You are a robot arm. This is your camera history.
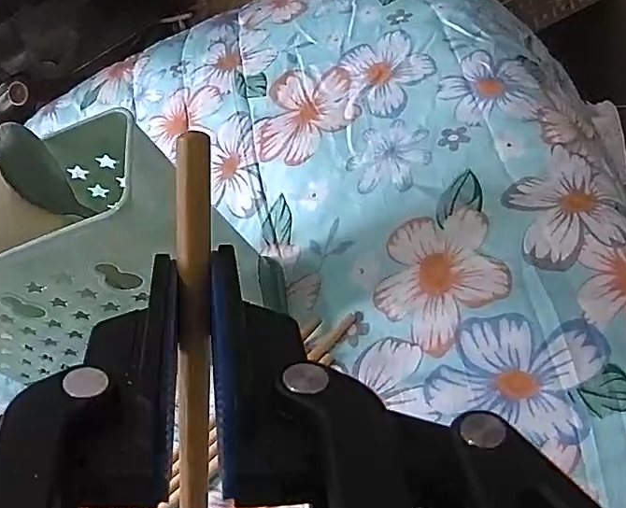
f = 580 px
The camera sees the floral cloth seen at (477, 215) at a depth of 11 inches.
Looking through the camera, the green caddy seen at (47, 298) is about 10 inches away.
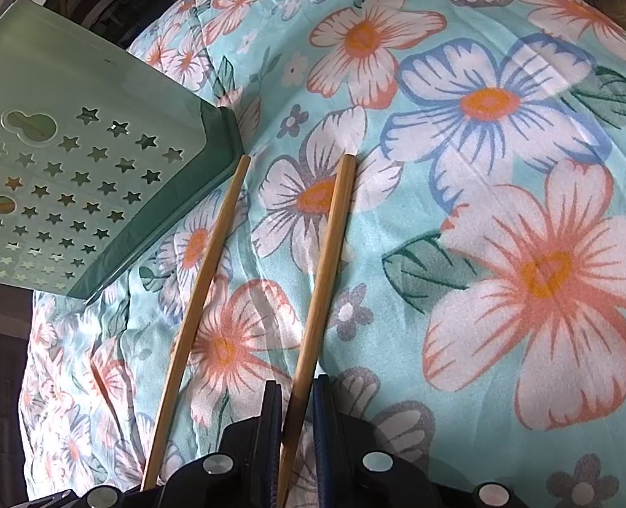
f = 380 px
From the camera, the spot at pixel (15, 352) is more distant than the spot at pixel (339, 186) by 37 inches.
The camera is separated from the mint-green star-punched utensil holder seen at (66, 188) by 6 inches.
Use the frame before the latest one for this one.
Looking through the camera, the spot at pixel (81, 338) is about 11 inches away.
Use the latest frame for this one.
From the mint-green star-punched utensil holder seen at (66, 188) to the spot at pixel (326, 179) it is 5 inches.
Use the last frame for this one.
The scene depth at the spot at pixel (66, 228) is 7 inches.
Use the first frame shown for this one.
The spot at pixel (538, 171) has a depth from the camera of 11 inches.
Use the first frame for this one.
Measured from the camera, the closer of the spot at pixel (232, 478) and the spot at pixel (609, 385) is the spot at pixel (232, 478).
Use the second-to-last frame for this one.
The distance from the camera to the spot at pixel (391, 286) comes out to 11 inches.
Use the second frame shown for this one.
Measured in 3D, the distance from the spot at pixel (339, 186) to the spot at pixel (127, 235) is 6 inches.
